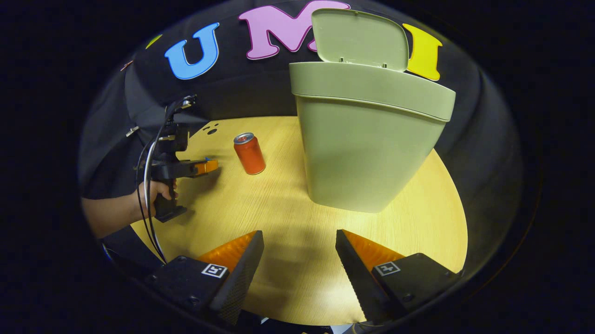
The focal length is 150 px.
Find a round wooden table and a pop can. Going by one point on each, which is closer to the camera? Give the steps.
Round wooden table: at (288, 218), depth ≈ 28.7 cm
Pop can: at (249, 153), depth ≈ 34.5 cm
Compare the depths: 28.7 < 34.5
Closer to the camera: round wooden table
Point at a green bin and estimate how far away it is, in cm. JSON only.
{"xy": [367, 139], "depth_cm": 14.7}
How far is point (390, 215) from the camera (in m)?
0.24
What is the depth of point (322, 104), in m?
0.13
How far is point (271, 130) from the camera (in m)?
0.56
